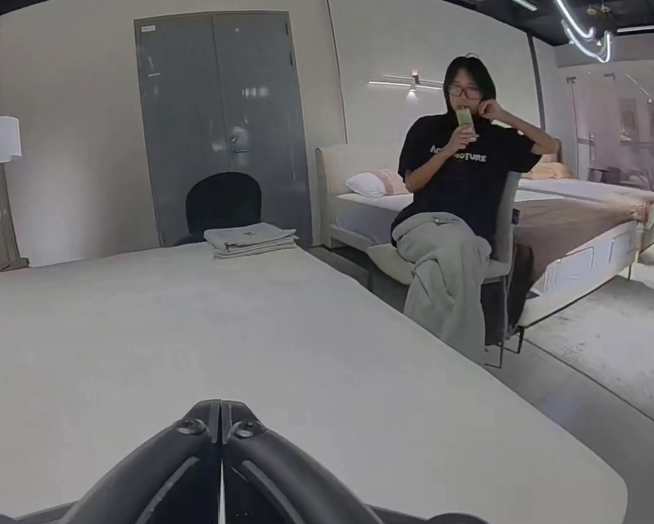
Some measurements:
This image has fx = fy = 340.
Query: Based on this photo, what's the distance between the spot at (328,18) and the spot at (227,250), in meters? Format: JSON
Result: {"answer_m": 3.03}
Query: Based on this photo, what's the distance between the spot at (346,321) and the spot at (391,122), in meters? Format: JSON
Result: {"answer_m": 3.22}
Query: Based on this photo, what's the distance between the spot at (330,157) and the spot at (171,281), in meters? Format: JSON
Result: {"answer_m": 2.40}
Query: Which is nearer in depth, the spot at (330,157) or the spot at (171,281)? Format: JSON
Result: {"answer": "spot at (171,281)"}
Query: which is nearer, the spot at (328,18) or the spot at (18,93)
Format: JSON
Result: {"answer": "spot at (18,93)"}
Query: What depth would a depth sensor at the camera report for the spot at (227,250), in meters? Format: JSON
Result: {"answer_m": 1.10}
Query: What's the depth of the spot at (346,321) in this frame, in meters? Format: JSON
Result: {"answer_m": 0.65}
